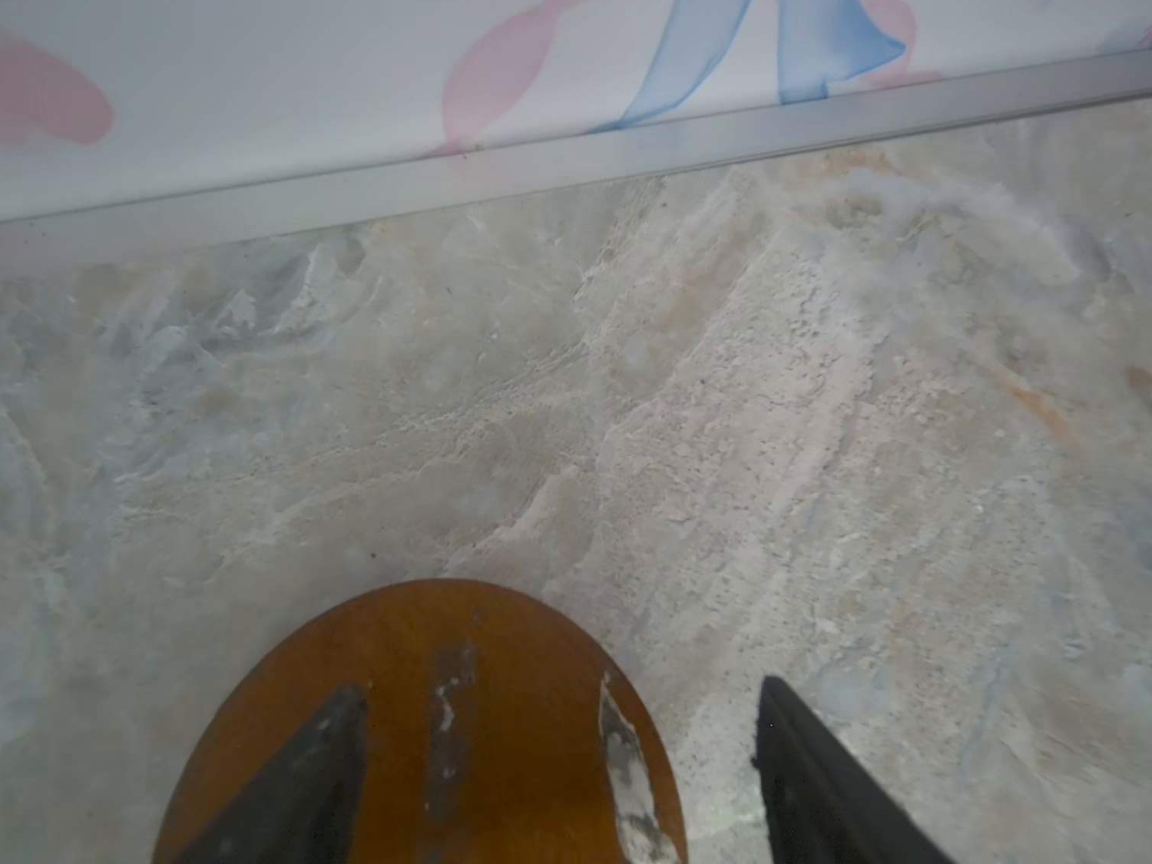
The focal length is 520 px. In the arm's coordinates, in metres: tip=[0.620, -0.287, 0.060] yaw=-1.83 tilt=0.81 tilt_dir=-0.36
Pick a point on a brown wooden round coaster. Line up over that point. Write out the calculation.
Brown wooden round coaster: at (448, 740)
Spot straight below the gripper: (539, 679)
Error right in the image ≈ -0.020 m
Error up in the image ≈ -0.010 m
Image right, in the arm's axes = (cos(yaw), sin(yaw)) = (cos(-1.83), sin(-1.83)) = (-0.256, -0.967)
Image up, in the arm's axes = (-sin(yaw), cos(yaw)) = (0.967, -0.256)
Move = error right · image right + error up · image up = -0.020 · (-0.256, -0.967) + (-0.010) · (0.967, -0.256) = (-0.005, 0.022) m
Goal = tip + move = (0.620, -0.287) + (-0.005, 0.022) = (0.615, -0.265) m
Length of the move = √((-0.005)² + 0.022²) = 0.023 m
Lined up already (within 0.02 m)? 0.023 ≥ 0.02, so no
